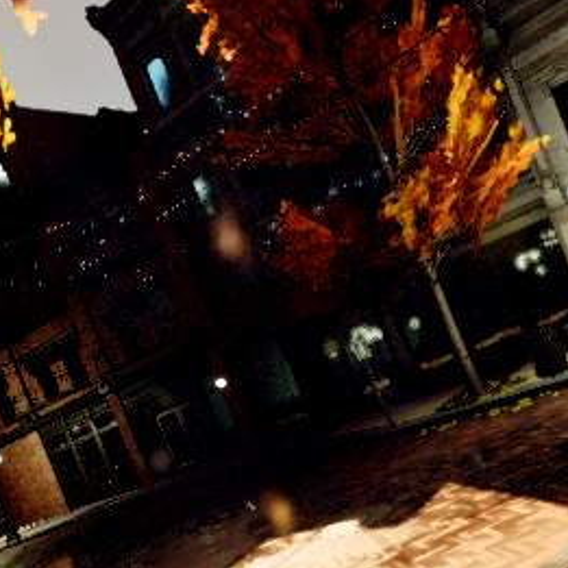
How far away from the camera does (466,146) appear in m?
12.7

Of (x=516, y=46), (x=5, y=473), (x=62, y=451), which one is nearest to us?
(x=516, y=46)

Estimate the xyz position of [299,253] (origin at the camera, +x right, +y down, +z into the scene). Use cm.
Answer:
(28, -50, 1445)

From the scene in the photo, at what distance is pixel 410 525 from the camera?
7.36 m

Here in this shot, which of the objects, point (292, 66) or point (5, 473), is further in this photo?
point (5, 473)

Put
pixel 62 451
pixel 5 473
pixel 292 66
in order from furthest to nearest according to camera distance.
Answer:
pixel 5 473
pixel 62 451
pixel 292 66

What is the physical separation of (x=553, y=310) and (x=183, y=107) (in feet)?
39.3

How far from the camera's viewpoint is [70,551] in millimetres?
15920

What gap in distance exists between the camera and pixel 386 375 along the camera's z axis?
19.3 m

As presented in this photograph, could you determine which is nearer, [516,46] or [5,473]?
[516,46]

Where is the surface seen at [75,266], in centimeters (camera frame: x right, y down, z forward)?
(-740, -44, 2467)

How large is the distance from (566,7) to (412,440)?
32.0 ft

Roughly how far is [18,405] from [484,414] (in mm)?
20363

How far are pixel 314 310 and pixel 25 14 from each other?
1212 cm

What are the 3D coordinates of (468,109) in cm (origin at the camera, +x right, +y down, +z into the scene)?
(313, -284, 1270)

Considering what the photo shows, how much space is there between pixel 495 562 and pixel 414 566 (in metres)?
0.85

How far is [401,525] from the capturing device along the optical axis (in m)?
7.48

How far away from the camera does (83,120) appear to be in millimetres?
28467

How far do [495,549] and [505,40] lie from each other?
13.5 m

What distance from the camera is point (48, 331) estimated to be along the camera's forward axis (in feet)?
84.8

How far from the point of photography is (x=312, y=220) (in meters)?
13.9

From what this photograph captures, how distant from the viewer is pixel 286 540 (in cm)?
880
